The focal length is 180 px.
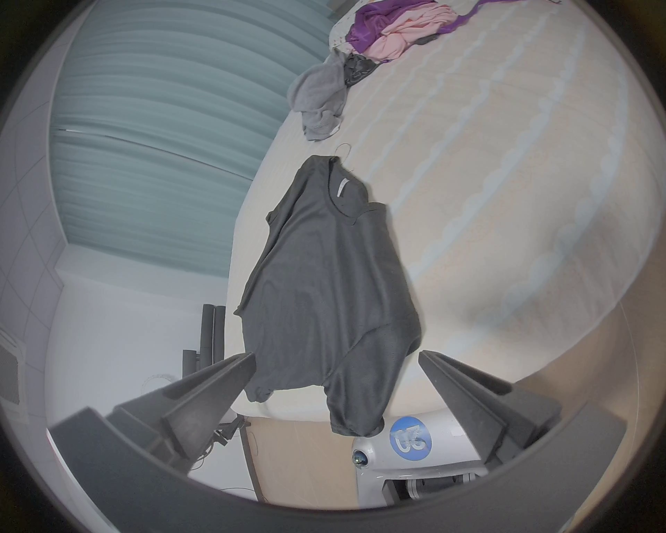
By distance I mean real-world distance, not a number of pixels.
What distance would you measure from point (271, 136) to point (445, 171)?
5.289 feet

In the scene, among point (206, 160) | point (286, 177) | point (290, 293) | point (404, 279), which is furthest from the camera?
point (206, 160)

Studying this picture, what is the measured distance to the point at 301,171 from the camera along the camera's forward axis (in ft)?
1.295

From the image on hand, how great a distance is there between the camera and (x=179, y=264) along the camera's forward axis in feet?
6.624

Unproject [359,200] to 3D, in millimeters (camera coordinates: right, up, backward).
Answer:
(37, 89, -233)

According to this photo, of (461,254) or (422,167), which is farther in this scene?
(422,167)

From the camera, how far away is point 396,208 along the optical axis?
19.7 cm

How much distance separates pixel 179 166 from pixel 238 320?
5.092 ft

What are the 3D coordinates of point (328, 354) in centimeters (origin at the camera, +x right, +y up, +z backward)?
(-0.5, -11.6, -22.2)

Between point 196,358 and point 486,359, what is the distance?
8.319 ft

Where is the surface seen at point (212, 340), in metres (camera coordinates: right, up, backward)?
(-1.511, -0.927, -1.899)

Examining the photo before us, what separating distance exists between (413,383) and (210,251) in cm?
254.8

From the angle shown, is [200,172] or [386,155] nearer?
[386,155]

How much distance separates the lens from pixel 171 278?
1.928 metres

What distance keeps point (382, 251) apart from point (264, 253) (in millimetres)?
382

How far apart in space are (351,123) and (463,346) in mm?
408

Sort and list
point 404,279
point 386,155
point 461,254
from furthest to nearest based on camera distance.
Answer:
point 386,155
point 404,279
point 461,254

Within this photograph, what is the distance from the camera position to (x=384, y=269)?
0.177m

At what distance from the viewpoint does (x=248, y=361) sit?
0.274 ft

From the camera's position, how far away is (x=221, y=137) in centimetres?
112.7

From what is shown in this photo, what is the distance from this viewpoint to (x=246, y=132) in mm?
1166

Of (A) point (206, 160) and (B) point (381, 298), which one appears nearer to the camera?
(B) point (381, 298)

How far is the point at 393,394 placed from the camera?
0.153 m
